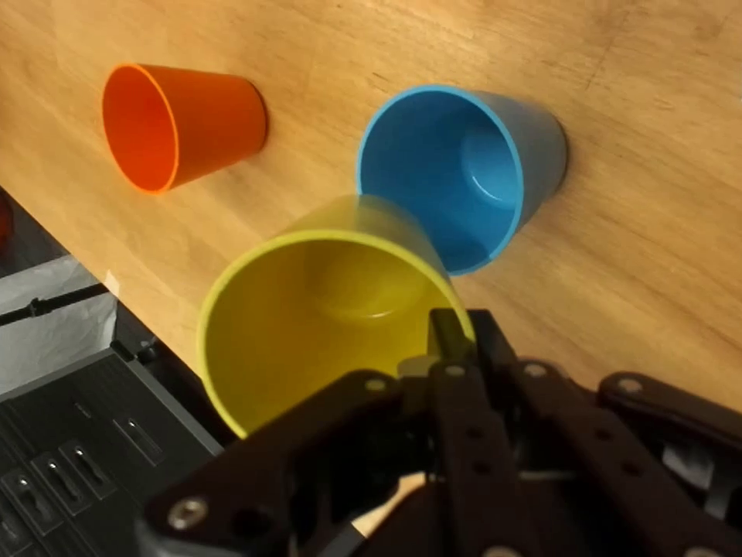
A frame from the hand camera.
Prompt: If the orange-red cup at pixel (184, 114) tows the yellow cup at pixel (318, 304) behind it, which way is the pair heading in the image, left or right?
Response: left

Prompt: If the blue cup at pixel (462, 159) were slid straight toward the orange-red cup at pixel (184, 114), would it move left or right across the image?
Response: left

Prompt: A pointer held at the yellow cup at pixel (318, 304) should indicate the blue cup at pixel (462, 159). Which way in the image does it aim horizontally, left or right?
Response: right

